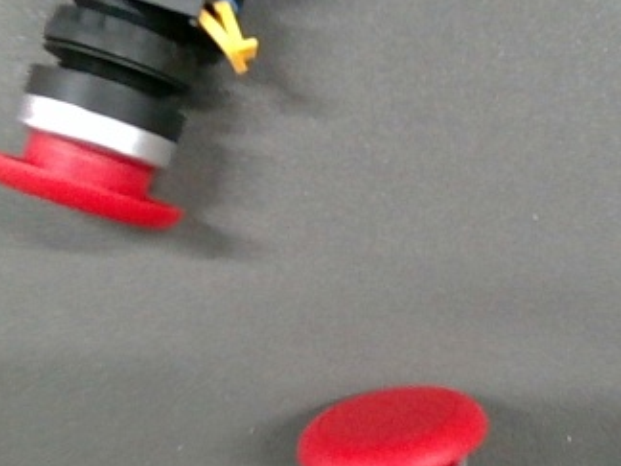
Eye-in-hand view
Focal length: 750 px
Please tell me the depth of the point at (388, 240) as seen from the camera. Approx. 165 mm.
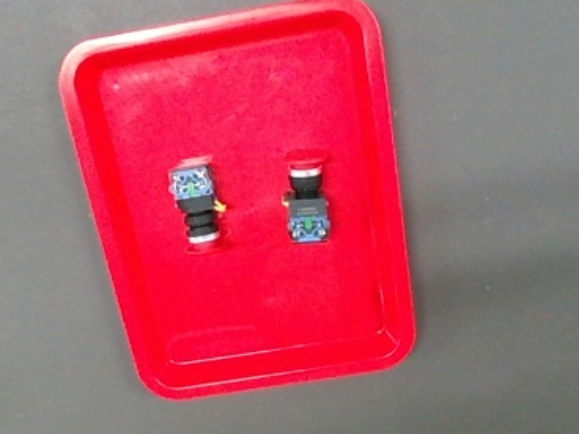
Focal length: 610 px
Please tell me the depth of the point at (516, 269) as seen from the camera. Approx. 573 mm.
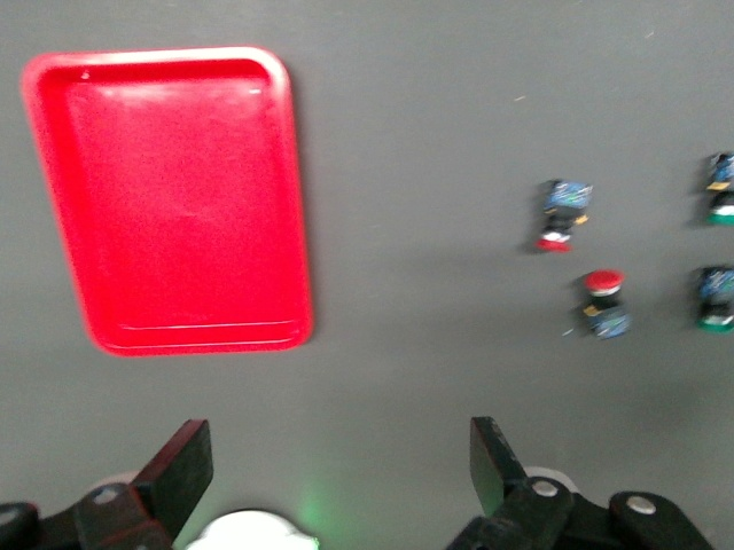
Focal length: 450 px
Please tell me the depth of the point at (648, 464) as seen from the camera. Approx. 629 mm.
